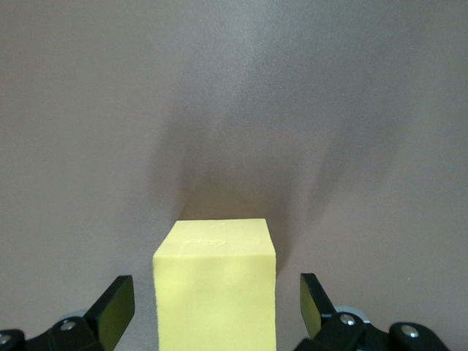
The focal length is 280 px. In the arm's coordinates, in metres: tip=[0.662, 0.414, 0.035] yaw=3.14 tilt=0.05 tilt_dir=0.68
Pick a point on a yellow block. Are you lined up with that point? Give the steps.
Yellow block: pixel (215, 276)
Going straight down, the gripper lands at: (217, 279)
Error right in the image ≈ 0.001 m
Error up in the image ≈ 0.012 m
Image right, in the arm's axes = (cos(yaw), sin(yaw)) = (cos(3.14), sin(3.14)) = (-1.000, 0.002)
Image up, in the arm's axes = (-sin(yaw), cos(yaw)) = (-0.002, -1.000)
Move = error right × image right + error up × image up = 0.001 × (-1.000, 0.002) + 0.012 × (-0.002, -1.000) = (-0.001, -0.012) m
Goal = tip + move = (0.662, 0.414) + (-0.001, -0.012) = (0.661, 0.402) m
Distance to move = √((-0.001)² + (-0.012)²) = 0.012 m
Lined up (within 0.02 m)? 0.012 < 0.02, so yes
